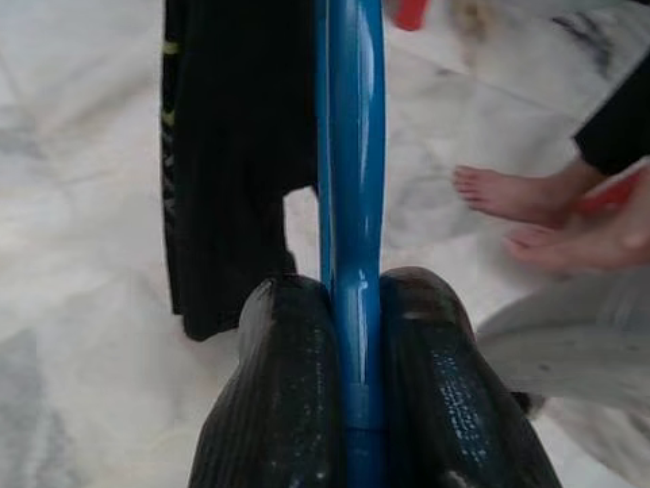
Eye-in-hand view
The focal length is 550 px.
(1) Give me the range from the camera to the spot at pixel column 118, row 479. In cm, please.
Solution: 71.7 cm
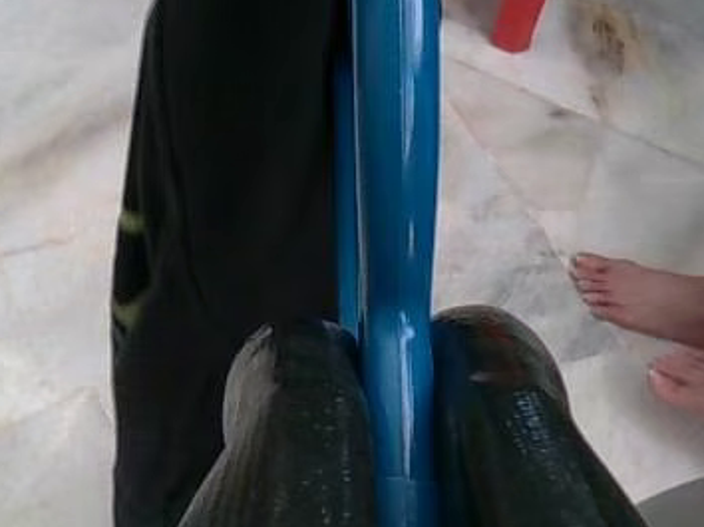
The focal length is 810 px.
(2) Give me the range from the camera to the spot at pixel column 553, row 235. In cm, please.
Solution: 108.8 cm
